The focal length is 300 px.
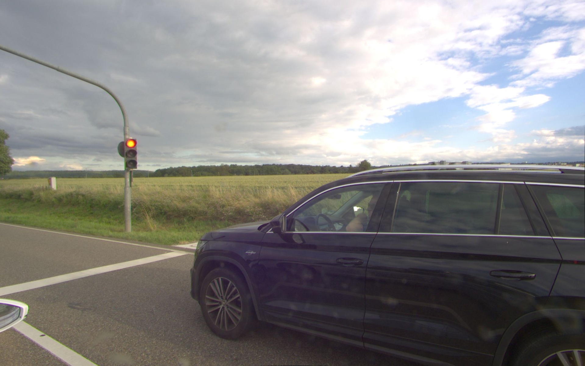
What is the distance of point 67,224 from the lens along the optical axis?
13.7 metres

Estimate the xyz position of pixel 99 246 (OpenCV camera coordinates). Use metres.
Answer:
(-5.25, 1.52, 8.13)

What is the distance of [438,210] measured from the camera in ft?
7.44

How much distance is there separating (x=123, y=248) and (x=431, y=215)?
8.02m

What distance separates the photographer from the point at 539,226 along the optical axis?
1860 mm

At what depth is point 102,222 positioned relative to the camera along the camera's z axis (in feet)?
48.2

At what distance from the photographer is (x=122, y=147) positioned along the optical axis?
1148 centimetres

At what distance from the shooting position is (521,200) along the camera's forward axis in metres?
1.99

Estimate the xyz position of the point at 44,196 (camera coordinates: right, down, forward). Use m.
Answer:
(-20.18, 0.62, 24.35)

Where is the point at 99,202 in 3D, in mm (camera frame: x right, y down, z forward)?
(-12520, 882, 19372)

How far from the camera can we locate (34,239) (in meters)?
9.39

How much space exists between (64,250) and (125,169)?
435cm

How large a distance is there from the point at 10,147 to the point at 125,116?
4013cm

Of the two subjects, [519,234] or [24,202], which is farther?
[24,202]

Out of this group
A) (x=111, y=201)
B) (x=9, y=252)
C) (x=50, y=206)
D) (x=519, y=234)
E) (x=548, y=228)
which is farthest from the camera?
(x=50, y=206)

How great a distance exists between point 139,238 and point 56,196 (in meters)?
19.7

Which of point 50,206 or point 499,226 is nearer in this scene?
point 499,226

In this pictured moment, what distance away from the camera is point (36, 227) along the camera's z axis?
12.5 meters

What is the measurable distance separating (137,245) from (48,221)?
10.3 m

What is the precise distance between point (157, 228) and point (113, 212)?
706cm

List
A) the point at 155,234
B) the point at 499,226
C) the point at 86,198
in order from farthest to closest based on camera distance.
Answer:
1. the point at 86,198
2. the point at 155,234
3. the point at 499,226

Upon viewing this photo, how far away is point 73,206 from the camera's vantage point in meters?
20.9

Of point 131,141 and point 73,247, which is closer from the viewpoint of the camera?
point 73,247
